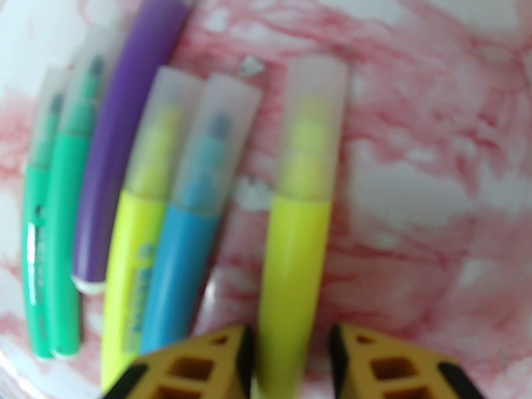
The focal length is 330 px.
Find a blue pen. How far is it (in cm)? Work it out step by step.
Pixel: (178, 247)
Endpoints: (166, 210), (219, 226)
Size in pixels = sqrt((219 - 166)^2 + (226 - 210)^2) = 55 px
Actual size: about 1.5 cm
Distance from the camera = focal length * actual size / size in pixels = 330 * 1.5 / 55 = 9.0 cm
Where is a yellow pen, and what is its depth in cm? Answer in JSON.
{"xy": [297, 247], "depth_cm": 7.7}
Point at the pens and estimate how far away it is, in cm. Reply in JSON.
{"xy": [161, 257], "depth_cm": 8.3}
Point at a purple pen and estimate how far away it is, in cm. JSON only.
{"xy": [122, 140], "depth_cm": 8.2}
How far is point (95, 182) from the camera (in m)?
0.082
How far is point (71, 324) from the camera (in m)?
0.094
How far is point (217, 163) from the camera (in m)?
0.082
